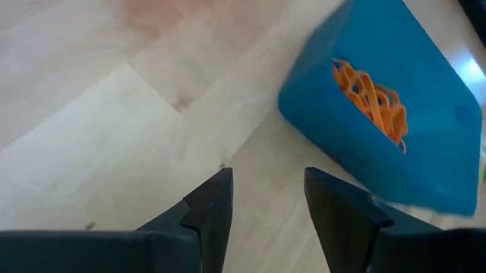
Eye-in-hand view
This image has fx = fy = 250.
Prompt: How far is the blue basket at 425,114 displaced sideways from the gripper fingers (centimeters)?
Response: 19.1 to the right

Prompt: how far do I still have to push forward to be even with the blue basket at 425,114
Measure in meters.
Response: 0.170

